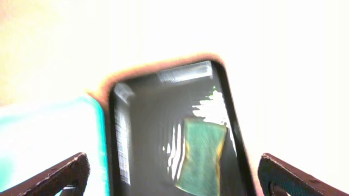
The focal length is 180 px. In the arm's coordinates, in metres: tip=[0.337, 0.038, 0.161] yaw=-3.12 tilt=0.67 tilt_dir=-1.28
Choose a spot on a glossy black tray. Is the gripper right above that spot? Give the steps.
Glossy black tray: pixel (147, 109)
Going straight down, the gripper lands at: (198, 146)
Offset right in the image ≈ -0.084 m
Offset up in the image ≈ 0.058 m
Image right, in the arm's axes = (cos(yaw), sin(yaw)) = (cos(-3.12), sin(-3.12)) = (-1.000, -0.022)
Image up, in the arm's axes = (-sin(yaw), cos(yaw)) = (0.022, -1.000)
Move = offset right × image right + offset up × image up = -0.084 × (-1.000, -0.022) + 0.058 × (0.022, -1.000) = (0.085, -0.056) m
Goal = tip + move = (0.337, 0.038) + (0.085, -0.056) = (0.422, -0.018) m
Length of the move = √(0.085² + (-0.056)²) = 0.102 m
Lined up (within 0.02 m)? 0.102 ≥ 0.02, so no
